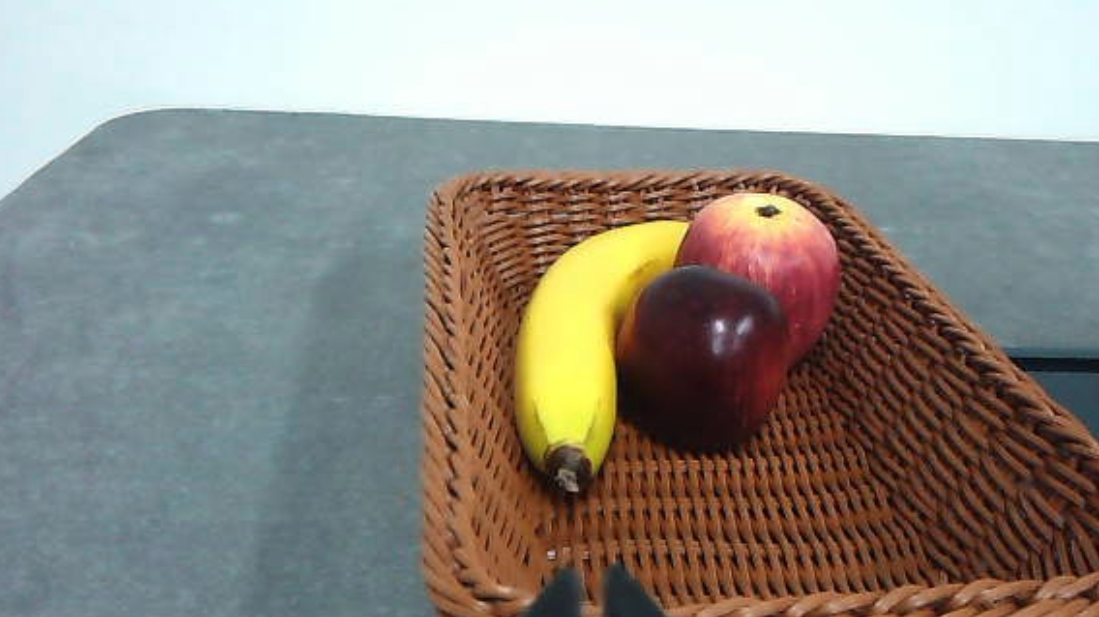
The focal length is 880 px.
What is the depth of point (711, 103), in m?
0.738
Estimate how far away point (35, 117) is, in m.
0.684
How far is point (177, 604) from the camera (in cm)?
27.0
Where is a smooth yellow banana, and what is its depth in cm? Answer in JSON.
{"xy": [585, 293], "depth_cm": 35.0}
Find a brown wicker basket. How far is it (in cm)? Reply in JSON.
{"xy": [920, 525], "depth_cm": 30.2}
